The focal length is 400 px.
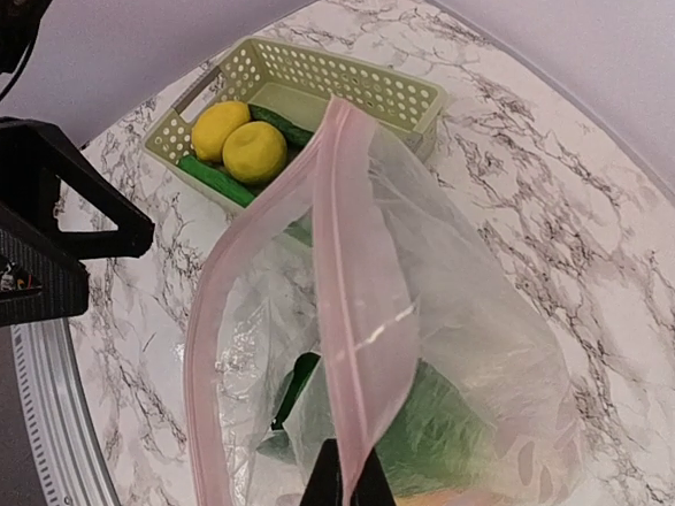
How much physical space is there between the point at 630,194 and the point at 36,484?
81.5 centimetres

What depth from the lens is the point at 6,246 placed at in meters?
0.087

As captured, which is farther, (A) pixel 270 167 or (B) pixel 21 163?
(A) pixel 270 167

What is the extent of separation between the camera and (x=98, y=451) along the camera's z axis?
0.364 metres

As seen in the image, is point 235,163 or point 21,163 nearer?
point 21,163

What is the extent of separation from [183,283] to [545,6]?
0.555 metres

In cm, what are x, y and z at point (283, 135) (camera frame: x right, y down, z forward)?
(-6.3, -13.8, 44.9)

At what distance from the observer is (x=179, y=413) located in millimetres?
366

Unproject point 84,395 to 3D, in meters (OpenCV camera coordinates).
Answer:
(-0.310, 0.174, 0.397)

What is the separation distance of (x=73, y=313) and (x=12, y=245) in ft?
0.092

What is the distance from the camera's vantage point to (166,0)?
0.542 meters

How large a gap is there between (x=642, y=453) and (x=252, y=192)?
19.22 inches

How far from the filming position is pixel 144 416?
371mm

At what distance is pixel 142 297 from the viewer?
0.433m

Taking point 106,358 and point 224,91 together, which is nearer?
point 106,358

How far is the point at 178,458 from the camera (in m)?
0.346

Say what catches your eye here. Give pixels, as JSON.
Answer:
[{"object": "zipper", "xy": [350, 280]}]

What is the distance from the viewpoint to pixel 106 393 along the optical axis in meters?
0.392
